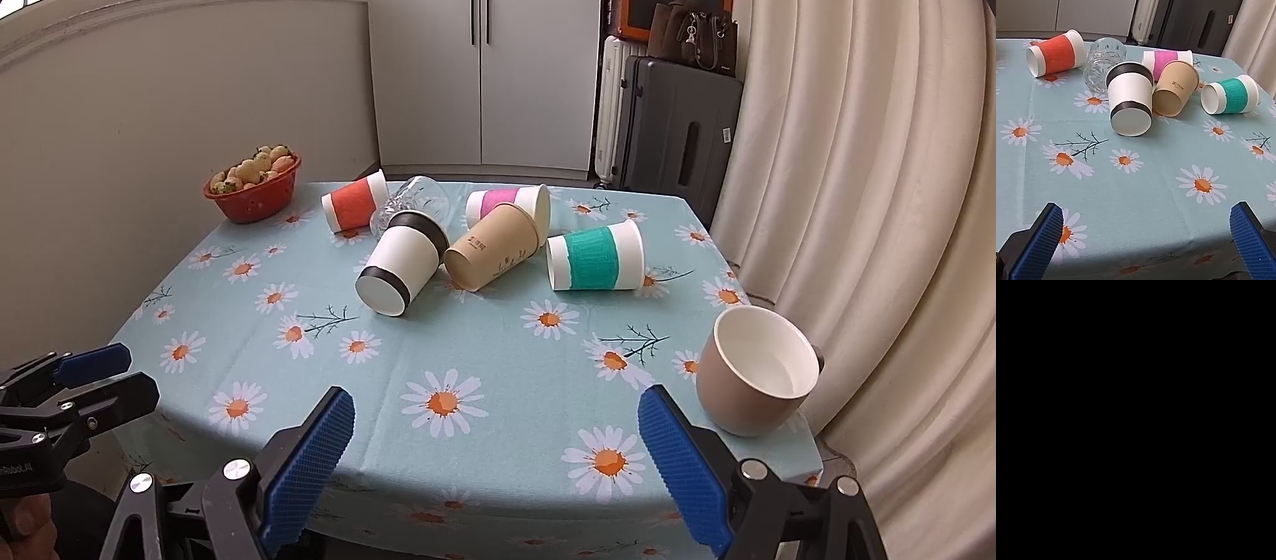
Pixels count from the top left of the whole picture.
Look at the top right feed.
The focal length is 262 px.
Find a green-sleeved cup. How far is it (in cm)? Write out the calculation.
Location: (1230, 95)
Opposite edges: (1229, 78), (1231, 114)
Span in pixels = sqrt((1231 - 1229)^2 + (114 - 78)^2) = 36 px
Actual span ≈ 6.3 cm
Depth = focal length * actual span / span in pixels = 262 * 6.3 / 36 = 45.8 cm
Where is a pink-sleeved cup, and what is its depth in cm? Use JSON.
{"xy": [1166, 60], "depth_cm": 45.5}
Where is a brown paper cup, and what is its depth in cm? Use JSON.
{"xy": [1175, 94], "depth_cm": 38.6}
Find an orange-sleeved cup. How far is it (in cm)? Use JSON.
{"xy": [1056, 58], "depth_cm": 40.3}
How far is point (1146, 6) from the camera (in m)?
1.493
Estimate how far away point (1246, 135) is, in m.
0.438
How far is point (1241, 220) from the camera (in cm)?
10.4
